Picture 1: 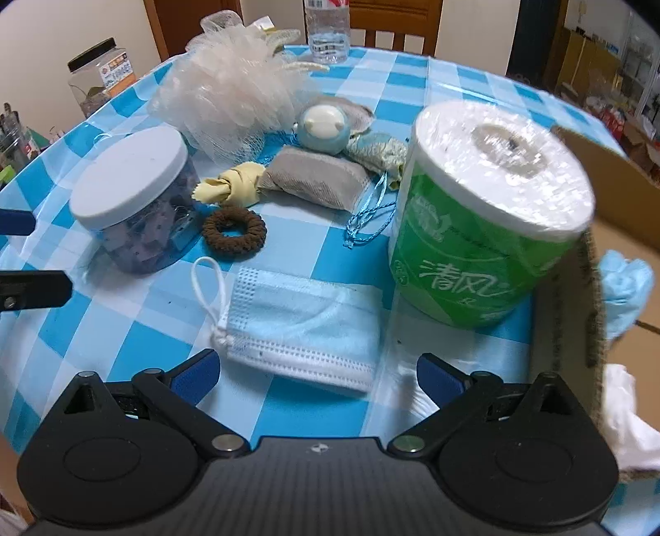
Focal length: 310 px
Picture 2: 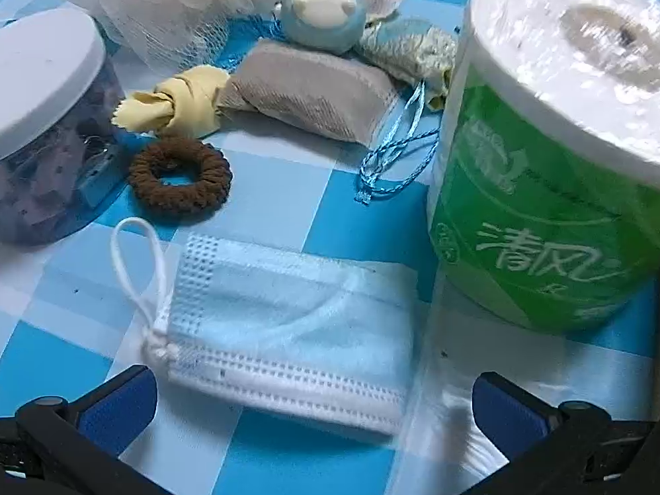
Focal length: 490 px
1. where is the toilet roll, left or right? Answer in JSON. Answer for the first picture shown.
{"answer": "right"}
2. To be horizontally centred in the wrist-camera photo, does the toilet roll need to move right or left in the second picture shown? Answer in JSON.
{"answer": "left"}
